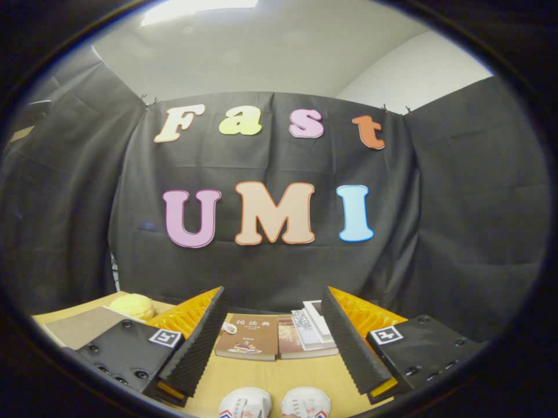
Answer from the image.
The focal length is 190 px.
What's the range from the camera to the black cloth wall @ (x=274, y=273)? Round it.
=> about 84 centimetres
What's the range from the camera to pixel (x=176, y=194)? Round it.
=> about 89 centimetres
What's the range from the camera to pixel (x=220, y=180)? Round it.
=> about 92 centimetres
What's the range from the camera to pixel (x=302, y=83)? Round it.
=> about 173 centimetres
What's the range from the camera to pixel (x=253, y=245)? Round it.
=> about 86 centimetres
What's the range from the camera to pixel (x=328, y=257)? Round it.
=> about 85 centimetres
